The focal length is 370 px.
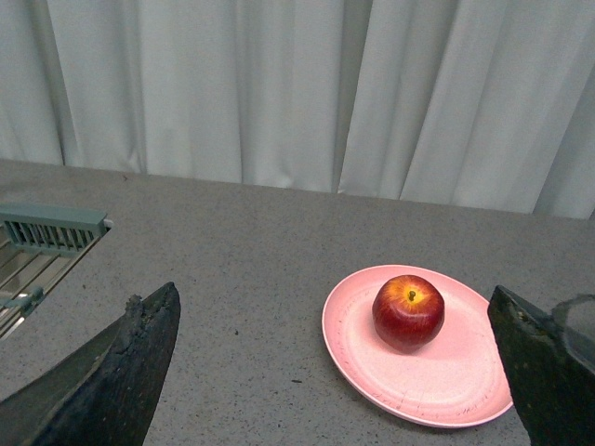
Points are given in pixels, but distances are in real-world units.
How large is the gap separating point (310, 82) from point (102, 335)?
645 millimetres

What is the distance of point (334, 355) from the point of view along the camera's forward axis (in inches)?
15.42

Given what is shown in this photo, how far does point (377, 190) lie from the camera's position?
75.5 centimetres

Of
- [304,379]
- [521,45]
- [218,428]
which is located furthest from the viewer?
[521,45]

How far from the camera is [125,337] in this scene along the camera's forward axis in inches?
2.96

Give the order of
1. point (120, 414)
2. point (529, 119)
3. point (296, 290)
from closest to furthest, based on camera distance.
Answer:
point (120, 414), point (296, 290), point (529, 119)

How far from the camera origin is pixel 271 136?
72.2cm

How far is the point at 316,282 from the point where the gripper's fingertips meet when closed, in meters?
0.432

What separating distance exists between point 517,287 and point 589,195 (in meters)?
0.332

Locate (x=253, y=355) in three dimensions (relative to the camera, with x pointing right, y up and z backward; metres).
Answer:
(-0.049, -0.144, -0.420)

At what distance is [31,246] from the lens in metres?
0.664

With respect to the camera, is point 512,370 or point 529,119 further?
point 529,119

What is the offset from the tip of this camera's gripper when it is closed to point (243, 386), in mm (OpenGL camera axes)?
(-67, -147, -286)

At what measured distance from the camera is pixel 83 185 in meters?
0.738

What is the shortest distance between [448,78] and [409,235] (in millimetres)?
268

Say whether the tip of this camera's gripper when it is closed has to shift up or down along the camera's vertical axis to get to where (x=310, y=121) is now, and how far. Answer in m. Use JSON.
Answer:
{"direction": "up", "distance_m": 0.218}

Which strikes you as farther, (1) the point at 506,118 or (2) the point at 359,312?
(1) the point at 506,118

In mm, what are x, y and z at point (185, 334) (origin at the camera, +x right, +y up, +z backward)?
(-132, -126, -439)

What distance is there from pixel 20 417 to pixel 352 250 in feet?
1.825

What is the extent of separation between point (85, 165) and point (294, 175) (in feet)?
1.493

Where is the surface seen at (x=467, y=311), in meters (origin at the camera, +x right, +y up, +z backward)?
(0.220, -0.108, -0.477)

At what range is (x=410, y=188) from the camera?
73.2 cm

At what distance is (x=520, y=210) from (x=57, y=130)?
3.203 ft

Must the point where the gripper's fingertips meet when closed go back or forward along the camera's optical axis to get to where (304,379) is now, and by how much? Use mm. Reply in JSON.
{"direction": "forward", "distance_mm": 295}

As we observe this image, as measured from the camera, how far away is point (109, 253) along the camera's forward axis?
0.564m

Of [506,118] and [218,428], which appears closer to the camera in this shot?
[218,428]

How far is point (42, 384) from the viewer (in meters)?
0.064
